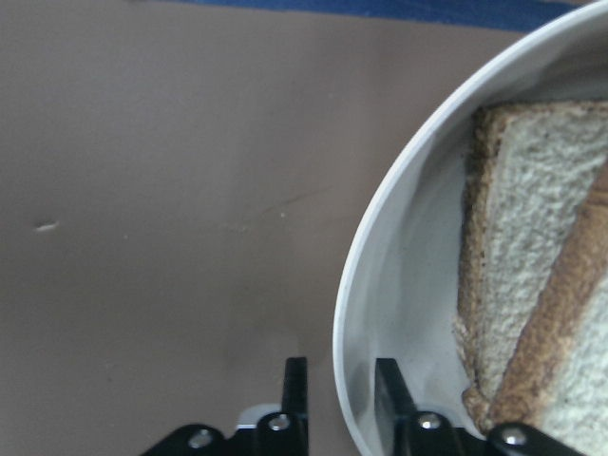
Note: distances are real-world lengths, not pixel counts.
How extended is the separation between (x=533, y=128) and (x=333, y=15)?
6.8cm

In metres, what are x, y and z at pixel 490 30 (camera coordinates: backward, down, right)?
(-0.139, -0.062, 0.058)

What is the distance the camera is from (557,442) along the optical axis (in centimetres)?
10.3

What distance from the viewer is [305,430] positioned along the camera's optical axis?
126 mm

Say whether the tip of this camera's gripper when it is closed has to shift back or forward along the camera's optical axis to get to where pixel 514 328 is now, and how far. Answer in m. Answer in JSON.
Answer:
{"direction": "back", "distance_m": 0.021}

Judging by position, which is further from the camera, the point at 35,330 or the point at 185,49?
the point at 35,330

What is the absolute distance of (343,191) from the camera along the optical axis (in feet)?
0.492

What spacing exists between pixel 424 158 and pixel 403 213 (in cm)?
2.0

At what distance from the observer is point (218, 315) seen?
15.9 cm

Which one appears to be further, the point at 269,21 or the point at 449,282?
the point at 449,282

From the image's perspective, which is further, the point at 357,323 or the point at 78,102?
the point at 357,323

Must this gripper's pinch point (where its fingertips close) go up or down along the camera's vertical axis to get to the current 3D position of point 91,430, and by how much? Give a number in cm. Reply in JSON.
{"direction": "down", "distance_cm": 2.0}

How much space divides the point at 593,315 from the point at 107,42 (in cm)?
15.8

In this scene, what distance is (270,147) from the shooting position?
142 millimetres

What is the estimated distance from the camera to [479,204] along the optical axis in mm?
135

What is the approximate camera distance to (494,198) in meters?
0.132

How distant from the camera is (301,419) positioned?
12.1cm

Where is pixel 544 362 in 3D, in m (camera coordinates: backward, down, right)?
(-0.126, 0.039, 0.068)

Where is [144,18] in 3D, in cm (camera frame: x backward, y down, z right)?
(-12.6, -6.0, -4.7)

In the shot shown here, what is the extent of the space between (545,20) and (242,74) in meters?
0.098

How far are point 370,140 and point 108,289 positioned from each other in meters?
0.102

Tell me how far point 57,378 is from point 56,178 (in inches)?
2.95

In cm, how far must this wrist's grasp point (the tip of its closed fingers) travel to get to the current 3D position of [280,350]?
2.6

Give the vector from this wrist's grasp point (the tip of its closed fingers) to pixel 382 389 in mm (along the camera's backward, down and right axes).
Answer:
(19, -6, 12)

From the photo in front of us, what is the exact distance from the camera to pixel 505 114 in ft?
0.414
